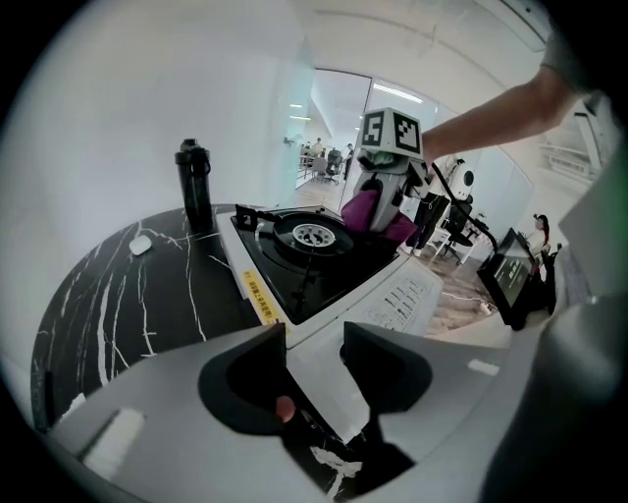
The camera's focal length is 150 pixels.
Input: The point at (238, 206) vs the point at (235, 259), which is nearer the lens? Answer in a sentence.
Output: In this photo, of the point at (238, 206) and the point at (235, 259), the one closer to the camera is the point at (235, 259).
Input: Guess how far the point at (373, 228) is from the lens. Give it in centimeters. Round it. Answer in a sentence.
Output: The point at (373, 228) appears at a camera distance of 21 cm.
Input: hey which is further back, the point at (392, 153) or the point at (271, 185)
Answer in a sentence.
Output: Comparing how far the point at (392, 153) and the point at (271, 185) are from the camera, the farther is the point at (271, 185).
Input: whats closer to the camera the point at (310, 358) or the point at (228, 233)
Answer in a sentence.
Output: Of the two, the point at (310, 358) and the point at (228, 233), the one nearest the camera is the point at (310, 358).
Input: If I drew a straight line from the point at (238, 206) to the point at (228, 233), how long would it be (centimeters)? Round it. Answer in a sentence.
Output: The Euclidean distance from the point at (238, 206) to the point at (228, 233) measures 5 cm.
